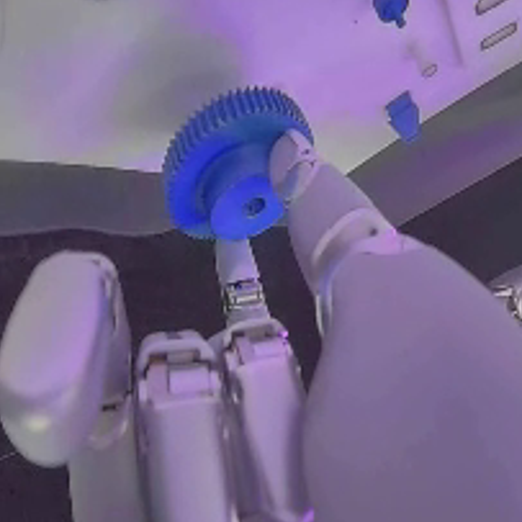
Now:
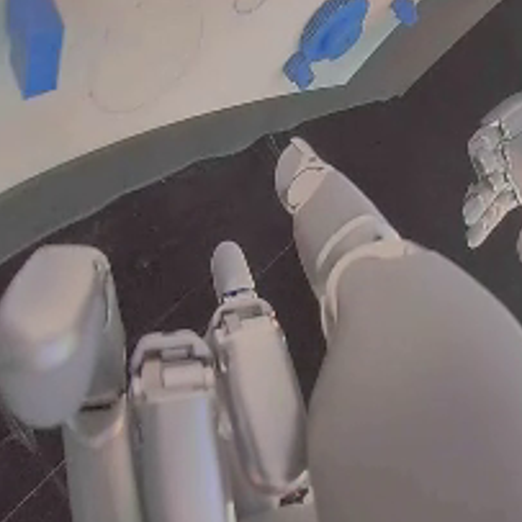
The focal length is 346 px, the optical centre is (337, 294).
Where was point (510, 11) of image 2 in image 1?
out of view
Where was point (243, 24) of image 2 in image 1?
[96, 24]
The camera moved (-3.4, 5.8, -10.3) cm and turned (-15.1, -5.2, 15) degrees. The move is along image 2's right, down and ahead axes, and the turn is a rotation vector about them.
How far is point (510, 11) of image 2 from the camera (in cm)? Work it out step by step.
In image 1: out of view, so can't triangulate
Depth by eye ≈ 64.8 cm
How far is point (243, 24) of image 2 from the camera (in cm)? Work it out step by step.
In image 1: (96, 24)
Lens distortion: too large to triangulate
Depth by eye ≈ 17.5 cm
